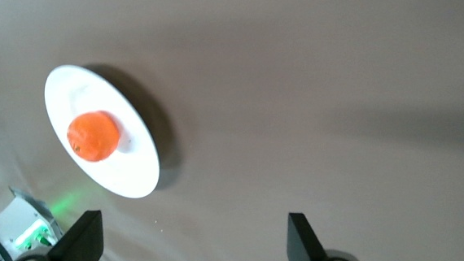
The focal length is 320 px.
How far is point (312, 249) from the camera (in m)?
0.12
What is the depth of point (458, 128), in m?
0.25
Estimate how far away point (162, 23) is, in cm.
34.4
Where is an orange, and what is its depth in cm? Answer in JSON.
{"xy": [92, 134], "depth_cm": 44.2}
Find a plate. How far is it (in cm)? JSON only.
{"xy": [76, 91], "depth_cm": 47.4}
